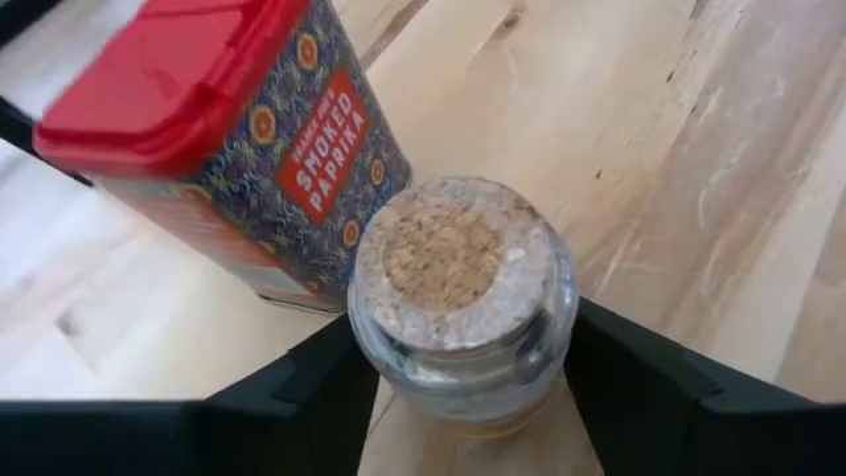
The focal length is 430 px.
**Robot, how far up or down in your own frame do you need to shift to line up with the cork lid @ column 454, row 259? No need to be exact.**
up by 3 centimetres

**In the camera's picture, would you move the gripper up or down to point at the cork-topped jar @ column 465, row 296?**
up

